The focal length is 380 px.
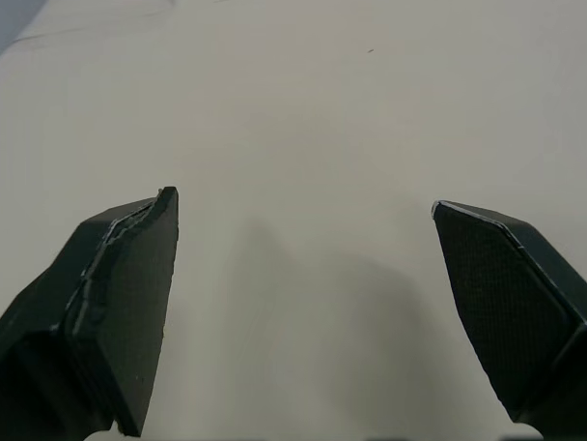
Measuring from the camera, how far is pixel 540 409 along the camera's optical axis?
0.062 metres

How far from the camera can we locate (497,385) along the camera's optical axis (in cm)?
7.1

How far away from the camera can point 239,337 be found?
0.371 ft

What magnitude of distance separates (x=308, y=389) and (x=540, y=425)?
0.176 ft

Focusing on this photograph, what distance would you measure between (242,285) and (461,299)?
67 mm

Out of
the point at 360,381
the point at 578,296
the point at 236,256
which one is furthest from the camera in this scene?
the point at 236,256

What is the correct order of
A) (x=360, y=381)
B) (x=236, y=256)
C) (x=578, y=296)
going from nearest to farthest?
(x=578, y=296) → (x=360, y=381) → (x=236, y=256)

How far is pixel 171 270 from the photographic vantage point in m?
0.092

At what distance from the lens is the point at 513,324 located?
66mm

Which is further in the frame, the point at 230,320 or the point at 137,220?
the point at 230,320

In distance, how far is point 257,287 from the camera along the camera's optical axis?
12.3cm

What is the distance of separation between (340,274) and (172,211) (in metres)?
0.056

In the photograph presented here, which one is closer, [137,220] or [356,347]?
[137,220]

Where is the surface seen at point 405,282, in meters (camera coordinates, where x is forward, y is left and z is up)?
(0.108, -0.032, -0.018)

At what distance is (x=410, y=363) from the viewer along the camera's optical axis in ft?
0.299

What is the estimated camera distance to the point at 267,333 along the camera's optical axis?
4.43 inches

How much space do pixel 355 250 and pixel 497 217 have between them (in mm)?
52

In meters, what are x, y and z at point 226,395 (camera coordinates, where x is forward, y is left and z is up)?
(0.102, 0.018, -0.047)

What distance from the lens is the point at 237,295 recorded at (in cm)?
12.3

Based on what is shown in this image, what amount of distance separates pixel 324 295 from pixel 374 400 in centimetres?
3.4

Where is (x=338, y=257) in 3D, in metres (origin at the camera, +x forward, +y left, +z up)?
(0.123, -0.014, -0.012)

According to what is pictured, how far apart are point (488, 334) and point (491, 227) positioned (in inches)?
0.83
